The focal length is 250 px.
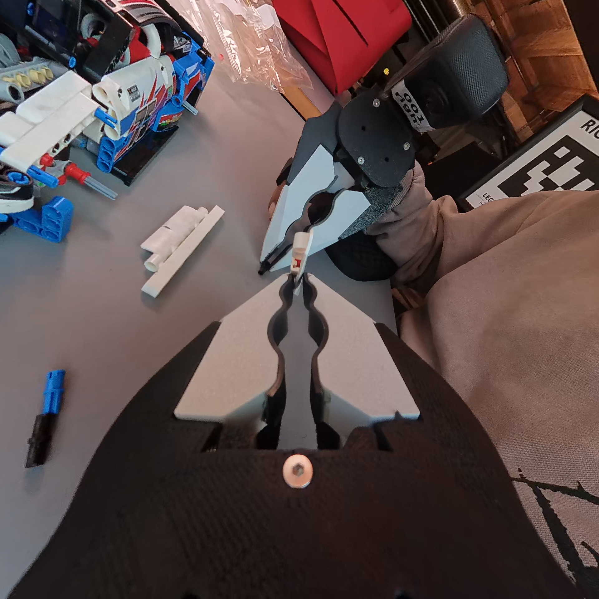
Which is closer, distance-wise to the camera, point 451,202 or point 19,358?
point 19,358

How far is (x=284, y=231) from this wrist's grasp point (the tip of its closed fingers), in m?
0.066

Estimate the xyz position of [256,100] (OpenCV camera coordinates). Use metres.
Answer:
(-0.071, -0.326, 0.411)

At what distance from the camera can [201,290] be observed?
164 millimetres

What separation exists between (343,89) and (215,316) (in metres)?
0.985

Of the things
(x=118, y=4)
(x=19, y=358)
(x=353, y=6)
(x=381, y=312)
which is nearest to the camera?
(x=19, y=358)

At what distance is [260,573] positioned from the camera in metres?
0.038

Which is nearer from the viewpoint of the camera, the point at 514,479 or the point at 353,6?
the point at 514,479

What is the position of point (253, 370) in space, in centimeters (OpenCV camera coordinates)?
(-1.4, 2.2, 7.6)

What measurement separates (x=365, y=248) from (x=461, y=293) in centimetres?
13.0

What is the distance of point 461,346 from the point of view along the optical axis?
0.262m

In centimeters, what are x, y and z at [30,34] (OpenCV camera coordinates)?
(-11.9, -11.7, 11.1)

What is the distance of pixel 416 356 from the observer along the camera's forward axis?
0.082 m

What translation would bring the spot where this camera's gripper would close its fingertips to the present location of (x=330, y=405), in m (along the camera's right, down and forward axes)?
(0.009, 0.044, -0.083)

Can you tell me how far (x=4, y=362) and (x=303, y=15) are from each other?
3.325 ft

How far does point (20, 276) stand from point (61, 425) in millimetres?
65

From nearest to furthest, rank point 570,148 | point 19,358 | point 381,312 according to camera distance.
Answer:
point 19,358
point 381,312
point 570,148

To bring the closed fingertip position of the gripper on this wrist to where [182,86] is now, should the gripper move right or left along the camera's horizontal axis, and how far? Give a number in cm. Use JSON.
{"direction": "left", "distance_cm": 9.1}

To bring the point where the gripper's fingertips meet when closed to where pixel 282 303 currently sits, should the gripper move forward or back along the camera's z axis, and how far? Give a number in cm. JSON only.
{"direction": "back", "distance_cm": 4.6}

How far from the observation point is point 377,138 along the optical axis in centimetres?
20.0

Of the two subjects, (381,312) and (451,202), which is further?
(451,202)

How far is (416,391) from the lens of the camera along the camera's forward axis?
0.071m

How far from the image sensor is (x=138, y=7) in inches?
5.63

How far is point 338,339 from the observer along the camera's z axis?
0.290 ft

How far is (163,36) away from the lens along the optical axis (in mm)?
174

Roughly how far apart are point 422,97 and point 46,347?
9.39 inches

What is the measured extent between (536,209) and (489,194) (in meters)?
0.451
